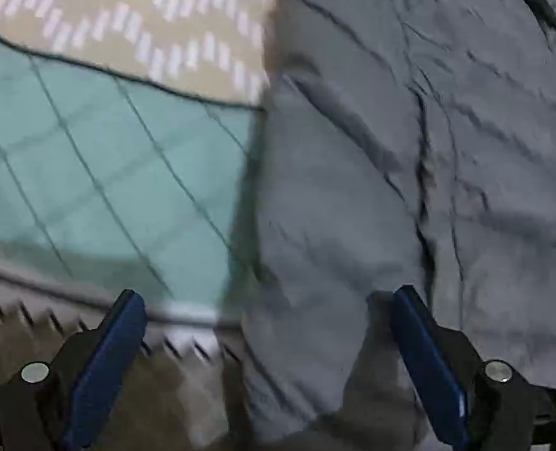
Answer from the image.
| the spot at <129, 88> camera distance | 13 centimeters. |
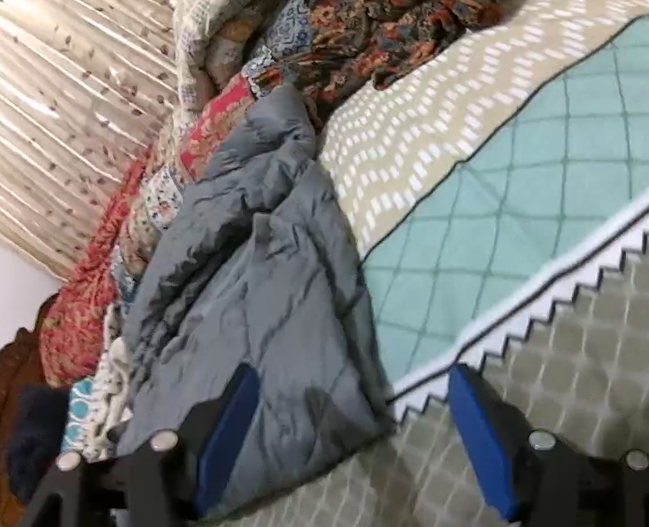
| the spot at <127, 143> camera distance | 130 centimeters. |
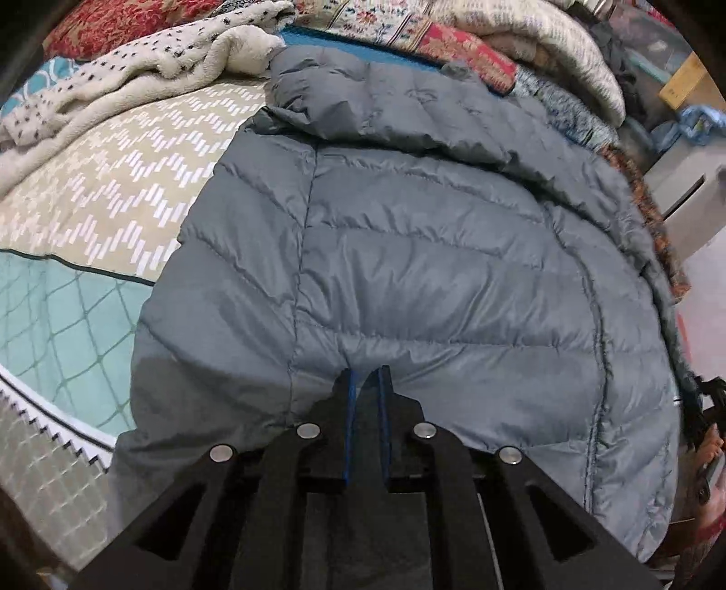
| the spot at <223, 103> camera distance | 20 centimeters. |
